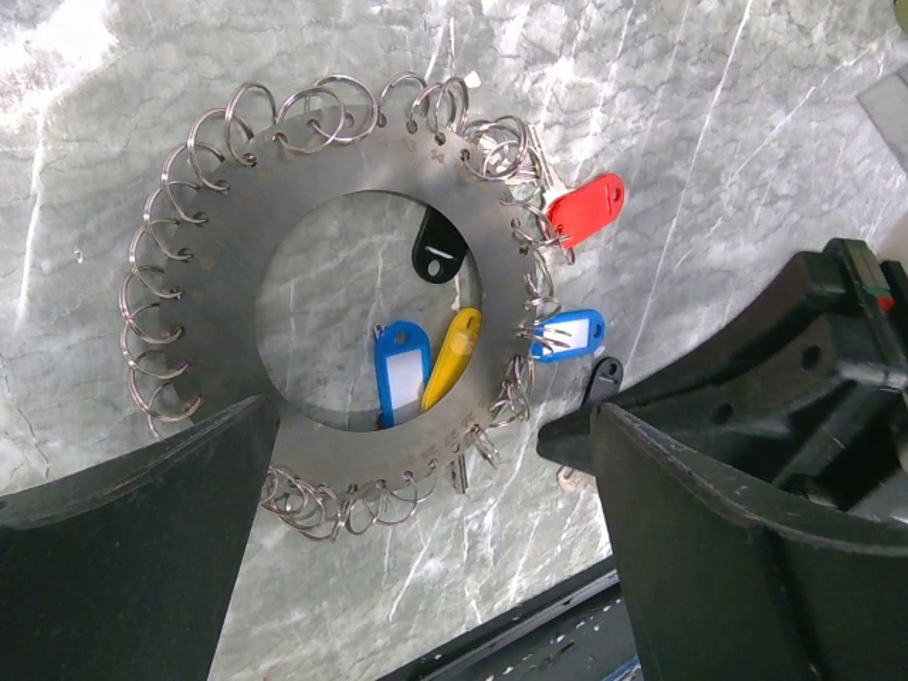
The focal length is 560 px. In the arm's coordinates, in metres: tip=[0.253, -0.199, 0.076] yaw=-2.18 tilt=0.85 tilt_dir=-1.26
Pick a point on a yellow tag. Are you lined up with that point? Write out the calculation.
Yellow tag: pixel (461, 336)
Going straight down, the gripper lands at: (334, 355)
Error right in the image ≈ 0.049 m
Error up in the image ≈ 0.003 m
Image right, in the arm's axes = (cos(yaw), sin(yaw)) = (cos(-2.18), sin(-2.18)) = (-0.572, -0.820)
Image up, in the arm's axes = (-sin(yaw), cos(yaw)) = (0.820, -0.572)
Move = error right × image right + error up × image up = 0.049 × (-0.572, -0.820) + 0.003 × (0.820, -0.572) = (-0.026, -0.042) m
Goal = tip + move = (0.253, -0.199) + (-0.026, -0.042) = (0.227, -0.241) m
Distance to move = √((-0.026)² + (-0.042)²) = 0.049 m
Lined up (within 0.02 m)? 0.049 ≥ 0.02, so no
